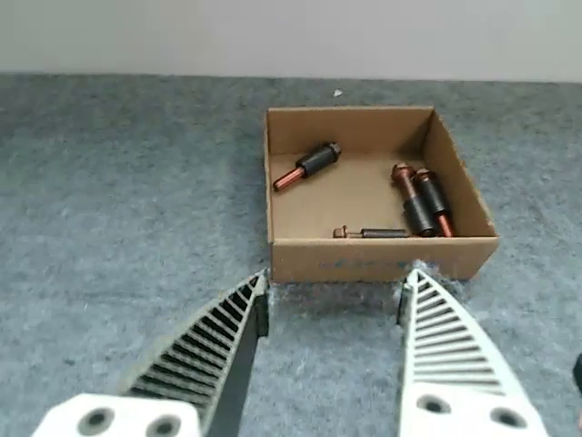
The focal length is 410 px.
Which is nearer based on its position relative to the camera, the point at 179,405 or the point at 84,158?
the point at 179,405

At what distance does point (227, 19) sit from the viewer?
0.43 m

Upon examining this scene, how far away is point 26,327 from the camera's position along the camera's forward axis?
280 millimetres

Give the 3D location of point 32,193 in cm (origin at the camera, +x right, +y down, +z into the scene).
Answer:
(-22.5, -2.3, 35.9)

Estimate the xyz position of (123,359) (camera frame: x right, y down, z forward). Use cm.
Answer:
(-10.8, 9.0, 26.6)

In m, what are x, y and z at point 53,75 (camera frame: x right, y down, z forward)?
(-0.275, -0.167, 0.477)

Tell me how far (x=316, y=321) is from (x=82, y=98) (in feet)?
1.18

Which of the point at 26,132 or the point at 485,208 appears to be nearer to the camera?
the point at 485,208

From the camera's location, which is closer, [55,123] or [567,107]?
[55,123]

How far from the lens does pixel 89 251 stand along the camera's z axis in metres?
0.32

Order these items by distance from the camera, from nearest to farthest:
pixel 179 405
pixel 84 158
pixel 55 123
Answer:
pixel 179 405
pixel 84 158
pixel 55 123

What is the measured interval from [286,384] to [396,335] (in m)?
0.08

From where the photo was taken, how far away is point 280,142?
380 mm

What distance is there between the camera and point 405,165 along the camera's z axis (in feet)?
1.17

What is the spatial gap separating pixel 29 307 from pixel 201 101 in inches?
10.36

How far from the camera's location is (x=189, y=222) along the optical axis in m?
0.34

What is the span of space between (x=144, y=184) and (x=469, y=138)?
1.046 feet

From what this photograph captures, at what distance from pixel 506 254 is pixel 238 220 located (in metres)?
0.21

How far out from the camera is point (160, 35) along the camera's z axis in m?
0.45

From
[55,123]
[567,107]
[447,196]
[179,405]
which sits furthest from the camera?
[567,107]

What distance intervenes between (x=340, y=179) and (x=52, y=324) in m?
0.25

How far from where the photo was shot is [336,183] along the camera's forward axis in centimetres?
36.9

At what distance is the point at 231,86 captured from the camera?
0.47m
